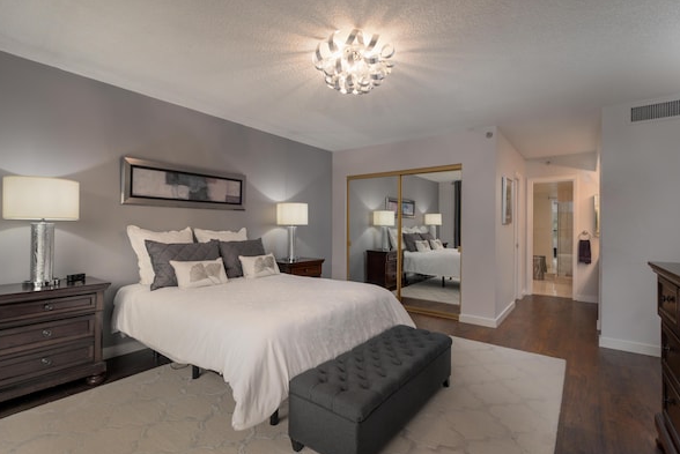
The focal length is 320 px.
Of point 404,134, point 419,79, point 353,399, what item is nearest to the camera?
point 353,399

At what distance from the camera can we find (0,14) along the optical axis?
200cm

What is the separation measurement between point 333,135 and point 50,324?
3757 millimetres

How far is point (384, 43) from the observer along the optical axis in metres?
2.26

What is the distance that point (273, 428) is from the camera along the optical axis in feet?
6.54

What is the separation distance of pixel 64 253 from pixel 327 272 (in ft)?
12.0

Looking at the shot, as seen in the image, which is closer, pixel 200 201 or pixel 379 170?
pixel 200 201

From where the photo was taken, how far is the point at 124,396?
230cm

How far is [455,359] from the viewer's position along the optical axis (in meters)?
3.04

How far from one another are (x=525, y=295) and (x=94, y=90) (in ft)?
22.2

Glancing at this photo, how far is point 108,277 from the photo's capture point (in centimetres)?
299

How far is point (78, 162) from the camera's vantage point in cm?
281

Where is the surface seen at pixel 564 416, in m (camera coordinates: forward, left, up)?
(2.18, -1.51, -1.27)

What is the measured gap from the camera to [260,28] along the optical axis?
2.12 meters

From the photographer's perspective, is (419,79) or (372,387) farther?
(419,79)

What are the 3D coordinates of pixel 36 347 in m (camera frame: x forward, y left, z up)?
(2.22, 2.13, -0.84)

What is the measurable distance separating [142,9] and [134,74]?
1.06m

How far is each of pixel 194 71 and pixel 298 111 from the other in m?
1.24

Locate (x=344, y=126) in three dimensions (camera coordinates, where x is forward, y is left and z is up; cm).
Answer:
(426, -5, 134)

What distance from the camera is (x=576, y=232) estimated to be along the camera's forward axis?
18.0 ft

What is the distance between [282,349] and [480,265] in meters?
3.16

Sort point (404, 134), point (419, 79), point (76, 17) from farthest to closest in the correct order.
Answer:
point (404, 134) → point (419, 79) → point (76, 17)

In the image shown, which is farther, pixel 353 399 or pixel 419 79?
pixel 419 79
